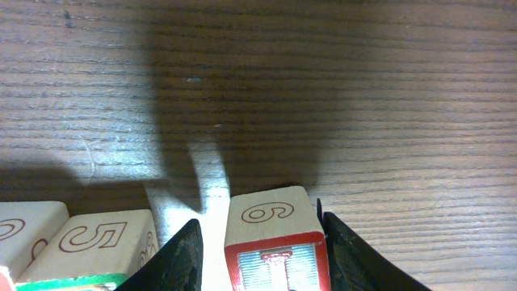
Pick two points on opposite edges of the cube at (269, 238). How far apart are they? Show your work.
Real span ≈ 3.1 cm
Opposite edges: (225, 238), (325, 238)
Span in the image = 325 - 225 = 100 px
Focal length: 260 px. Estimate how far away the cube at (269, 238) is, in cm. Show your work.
Depth = focal length * real span / span in the image = 260 * 3.1 / 100 = 8.1 cm
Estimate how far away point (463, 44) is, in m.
0.093
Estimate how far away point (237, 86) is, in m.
0.089
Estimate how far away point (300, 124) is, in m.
0.097
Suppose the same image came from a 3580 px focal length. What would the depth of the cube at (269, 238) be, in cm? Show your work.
Depth = focal length * real span / span in the image = 3580 * 3.1 / 100 = 111.0 cm
